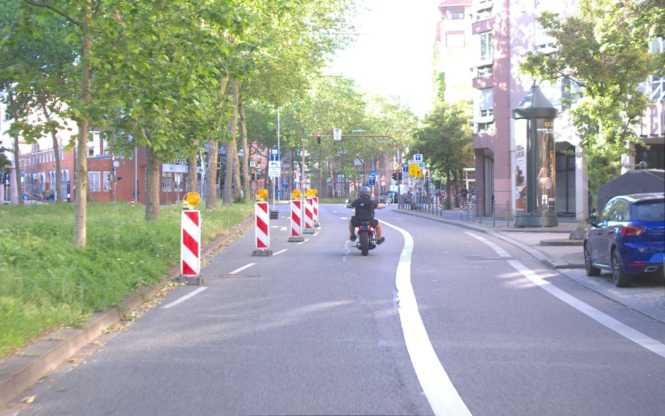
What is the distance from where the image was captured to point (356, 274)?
2131cm

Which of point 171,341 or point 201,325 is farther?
point 201,325

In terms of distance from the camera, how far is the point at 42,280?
12.2 meters

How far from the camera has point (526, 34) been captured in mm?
54755

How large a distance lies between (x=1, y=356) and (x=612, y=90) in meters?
26.0

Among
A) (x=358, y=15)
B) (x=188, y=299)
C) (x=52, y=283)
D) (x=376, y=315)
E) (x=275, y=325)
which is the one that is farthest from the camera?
(x=358, y=15)

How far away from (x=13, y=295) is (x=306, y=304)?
15.7 feet

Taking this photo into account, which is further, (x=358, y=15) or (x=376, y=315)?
(x=358, y=15)

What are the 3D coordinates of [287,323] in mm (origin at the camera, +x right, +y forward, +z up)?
(-482, 13430, -1340)

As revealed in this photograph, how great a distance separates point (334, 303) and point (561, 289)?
4.50m

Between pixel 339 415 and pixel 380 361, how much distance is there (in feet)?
8.38

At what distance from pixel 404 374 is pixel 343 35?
149 feet

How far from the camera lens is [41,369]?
9.16 metres

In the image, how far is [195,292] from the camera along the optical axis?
17326 millimetres

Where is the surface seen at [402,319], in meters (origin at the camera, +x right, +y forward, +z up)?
(0.85, 13.94, -1.35)

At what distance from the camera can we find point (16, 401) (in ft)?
27.2

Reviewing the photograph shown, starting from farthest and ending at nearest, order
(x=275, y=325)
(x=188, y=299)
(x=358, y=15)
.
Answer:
(x=358, y=15)
(x=188, y=299)
(x=275, y=325)

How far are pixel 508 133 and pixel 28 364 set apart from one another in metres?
48.3

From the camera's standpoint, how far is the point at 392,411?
8158 millimetres

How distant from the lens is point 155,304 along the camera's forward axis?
15.3m

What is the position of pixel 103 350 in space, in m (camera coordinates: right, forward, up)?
(-2.12, 11.09, -1.36)

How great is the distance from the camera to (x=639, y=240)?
59.0ft

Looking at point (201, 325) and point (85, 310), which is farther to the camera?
point (201, 325)
